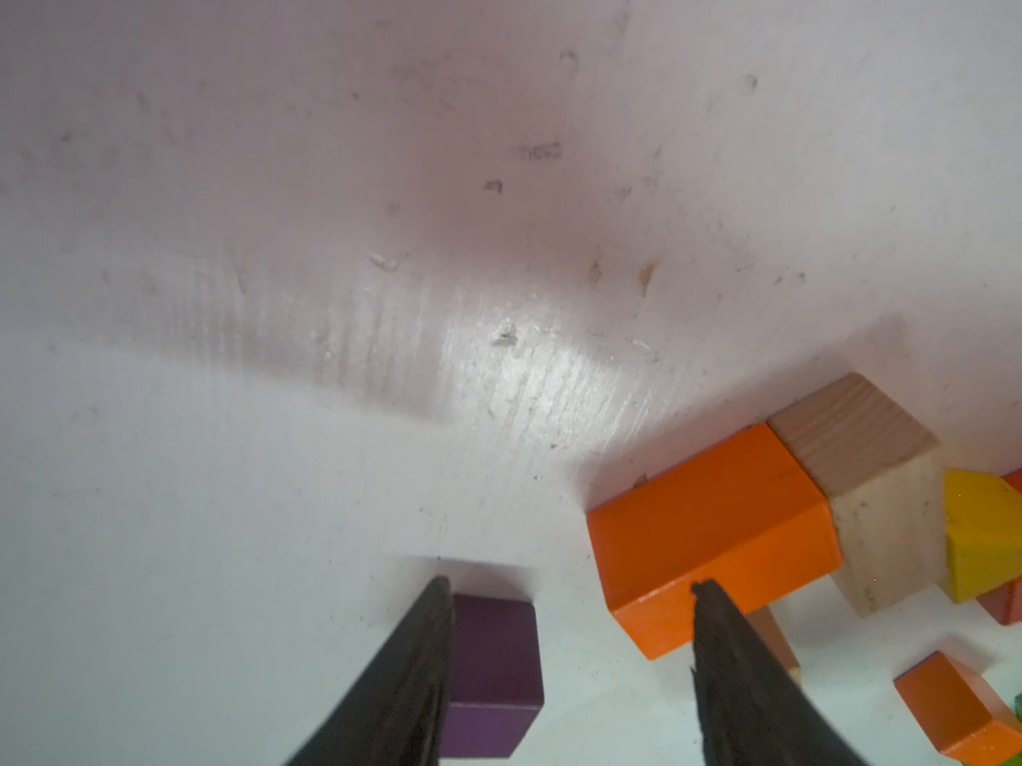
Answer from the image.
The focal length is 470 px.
How far does the small orange block at (730, 520) extend at its longest? Answer: ~5.9cm
how far is the purple cube at (493, 709) from the small orange block at (730, 520) in real life Answer: ~8.1cm
